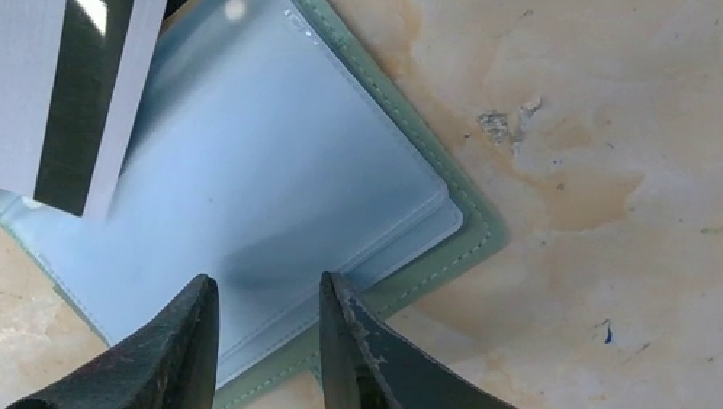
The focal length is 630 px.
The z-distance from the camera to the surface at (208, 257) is 6 inches.
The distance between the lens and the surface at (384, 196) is 6 inches.
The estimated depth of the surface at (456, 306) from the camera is 6 inches.
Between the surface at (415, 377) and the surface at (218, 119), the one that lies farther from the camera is the surface at (218, 119).
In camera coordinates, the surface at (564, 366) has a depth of 6 inches.
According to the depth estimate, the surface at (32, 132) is 5 inches from the camera.
